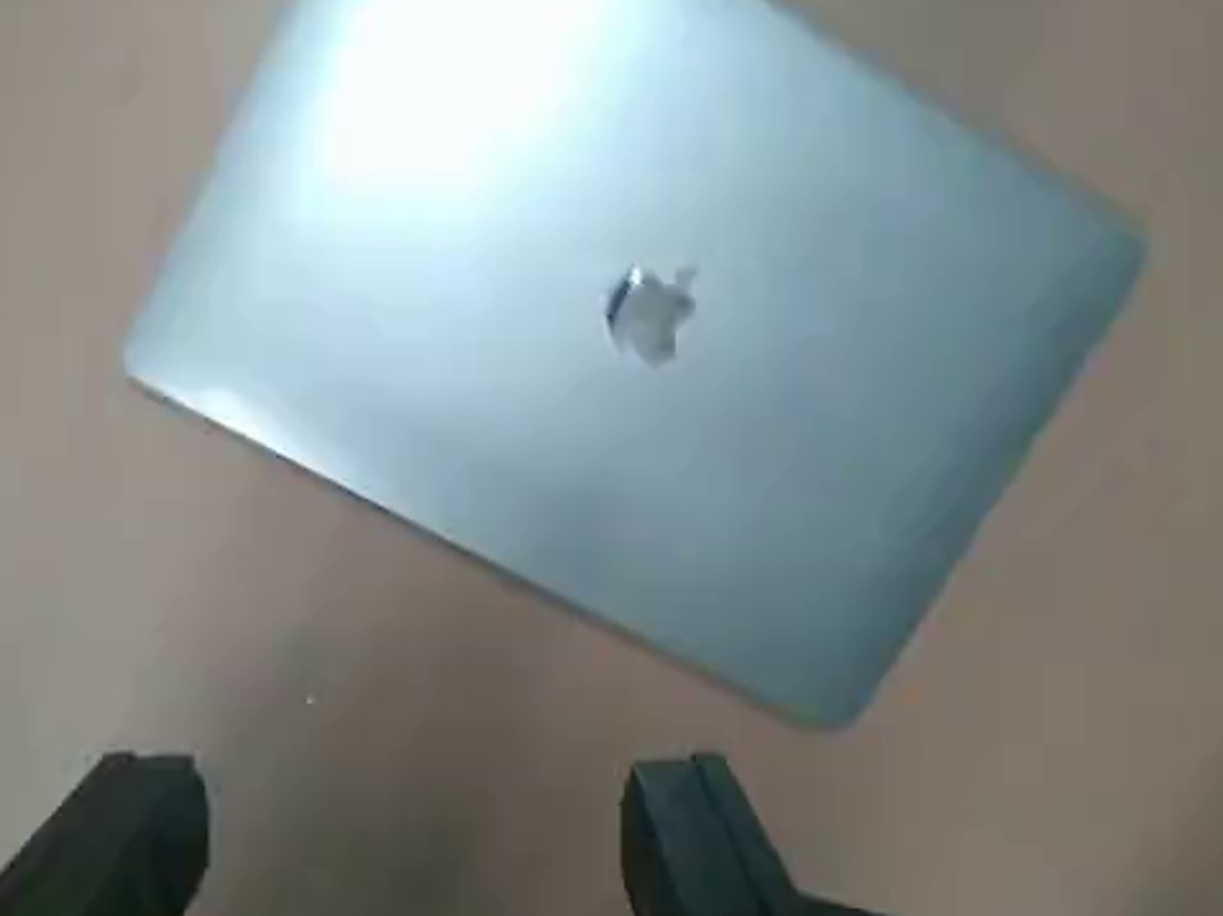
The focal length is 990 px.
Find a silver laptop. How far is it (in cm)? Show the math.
Pixel: (569, 254)
Edges: (257, 78), (1015, 467)
Span in the image = sqrt((1015 - 257)^2 + (467 - 78)^2) = 852 px
True span ≈ 30.3 cm
Distance from the camera = focal length * true span / span in the image = 990 * 30.3 / 852 = 35.2 cm
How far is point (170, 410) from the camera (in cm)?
35.1
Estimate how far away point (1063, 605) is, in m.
0.381
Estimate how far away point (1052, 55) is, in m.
0.341
